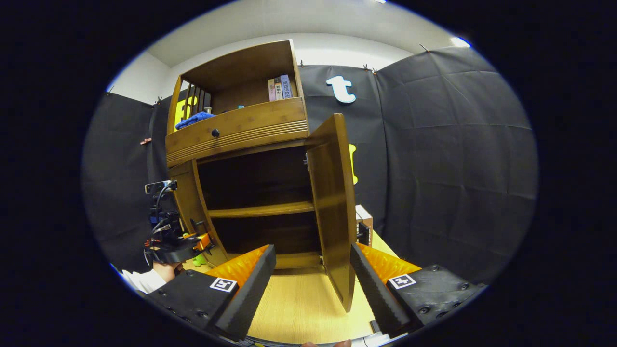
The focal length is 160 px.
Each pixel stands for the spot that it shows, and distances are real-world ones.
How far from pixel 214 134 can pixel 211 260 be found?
1.948ft

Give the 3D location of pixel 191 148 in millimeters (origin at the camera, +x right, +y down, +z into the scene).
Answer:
(-413, -115, 414)

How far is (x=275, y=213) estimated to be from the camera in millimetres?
492

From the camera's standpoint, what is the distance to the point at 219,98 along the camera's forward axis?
75.4 cm

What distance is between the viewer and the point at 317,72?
982mm

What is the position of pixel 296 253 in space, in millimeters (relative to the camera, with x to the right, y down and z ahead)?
(-58, 391, 622)

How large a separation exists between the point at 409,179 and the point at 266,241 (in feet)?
3.388

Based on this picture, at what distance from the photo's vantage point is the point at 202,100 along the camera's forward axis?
64.8cm

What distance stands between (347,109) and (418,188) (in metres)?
0.820

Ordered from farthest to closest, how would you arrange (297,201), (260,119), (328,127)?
1. (297,201)
2. (260,119)
3. (328,127)

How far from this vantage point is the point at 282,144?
45.1 centimetres

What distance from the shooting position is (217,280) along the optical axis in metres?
0.063

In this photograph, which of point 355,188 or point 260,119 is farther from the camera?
point 355,188

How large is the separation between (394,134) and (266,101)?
36.89 inches

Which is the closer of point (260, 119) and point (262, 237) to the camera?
point (260, 119)

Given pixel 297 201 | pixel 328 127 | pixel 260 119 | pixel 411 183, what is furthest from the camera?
pixel 411 183

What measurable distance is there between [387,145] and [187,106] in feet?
4.547

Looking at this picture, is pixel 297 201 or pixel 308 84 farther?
pixel 308 84

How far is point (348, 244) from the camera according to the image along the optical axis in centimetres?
18.3

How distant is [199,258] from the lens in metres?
0.549

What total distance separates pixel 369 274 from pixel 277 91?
80.5cm

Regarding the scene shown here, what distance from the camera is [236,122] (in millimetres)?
419

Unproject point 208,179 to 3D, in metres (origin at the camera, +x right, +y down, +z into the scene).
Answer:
(-0.565, 0.014, 0.738)
